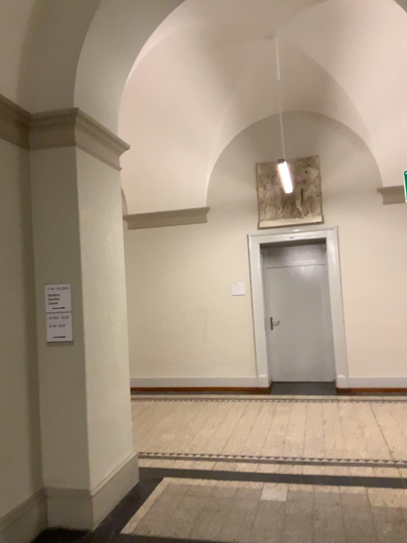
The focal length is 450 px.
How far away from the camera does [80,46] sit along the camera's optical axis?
3400 mm

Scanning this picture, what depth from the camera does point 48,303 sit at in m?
3.32

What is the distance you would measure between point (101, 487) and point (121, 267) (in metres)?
1.75

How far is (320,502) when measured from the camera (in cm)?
339

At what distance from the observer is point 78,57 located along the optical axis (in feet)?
11.2

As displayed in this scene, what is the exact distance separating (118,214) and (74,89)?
1.12m

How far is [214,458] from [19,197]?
3.01 m

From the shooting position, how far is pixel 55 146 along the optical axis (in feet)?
11.0

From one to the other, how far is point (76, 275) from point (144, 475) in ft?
6.66

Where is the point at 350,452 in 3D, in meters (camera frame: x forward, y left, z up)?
(4.32, -1.41, -1.79)

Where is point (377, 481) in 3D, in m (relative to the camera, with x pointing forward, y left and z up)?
(3.70, -1.44, -1.78)

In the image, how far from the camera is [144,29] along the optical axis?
388 cm

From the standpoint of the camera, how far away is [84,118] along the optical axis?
3.59 m

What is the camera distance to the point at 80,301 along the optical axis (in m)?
3.27

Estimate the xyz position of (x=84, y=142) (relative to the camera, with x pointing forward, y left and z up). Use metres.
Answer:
(3.57, 0.93, 0.98)

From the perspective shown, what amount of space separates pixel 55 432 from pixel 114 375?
2.13 ft

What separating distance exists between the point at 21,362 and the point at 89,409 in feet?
1.93

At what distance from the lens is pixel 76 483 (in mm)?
3170
